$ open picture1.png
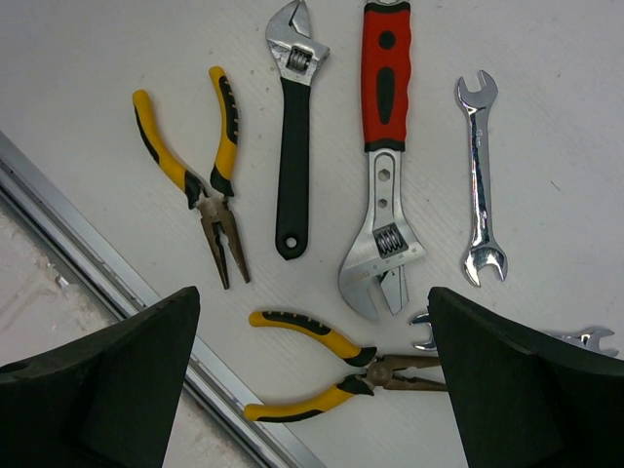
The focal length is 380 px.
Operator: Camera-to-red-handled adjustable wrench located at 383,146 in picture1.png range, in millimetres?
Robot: 273 mm
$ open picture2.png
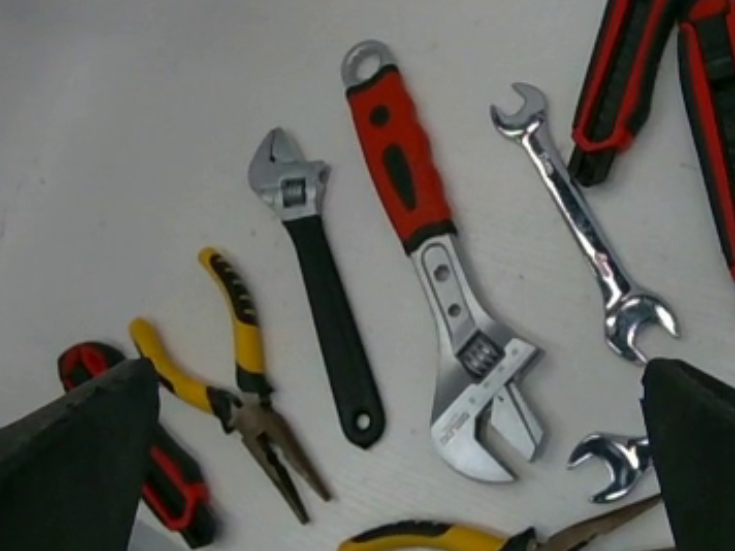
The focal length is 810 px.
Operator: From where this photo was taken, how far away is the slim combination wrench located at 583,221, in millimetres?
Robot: 379 mm
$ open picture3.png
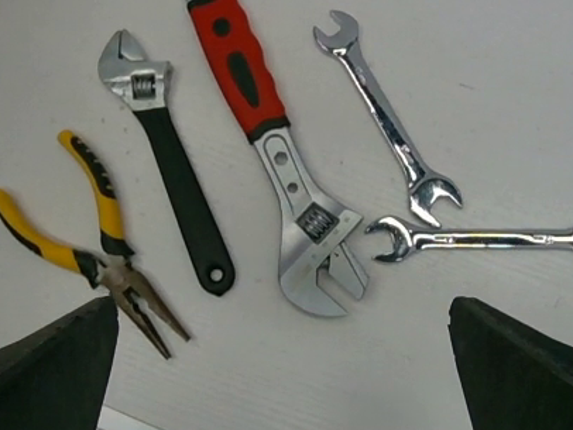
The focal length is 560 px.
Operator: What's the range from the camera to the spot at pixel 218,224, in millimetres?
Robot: 357 mm
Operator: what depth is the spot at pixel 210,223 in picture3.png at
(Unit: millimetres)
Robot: 352 mm
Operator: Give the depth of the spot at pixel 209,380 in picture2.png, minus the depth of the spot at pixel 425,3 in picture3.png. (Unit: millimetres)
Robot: 96 mm
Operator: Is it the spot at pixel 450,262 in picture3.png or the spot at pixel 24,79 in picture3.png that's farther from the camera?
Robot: the spot at pixel 24,79 in picture3.png
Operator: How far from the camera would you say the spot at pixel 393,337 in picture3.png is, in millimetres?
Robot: 334 mm
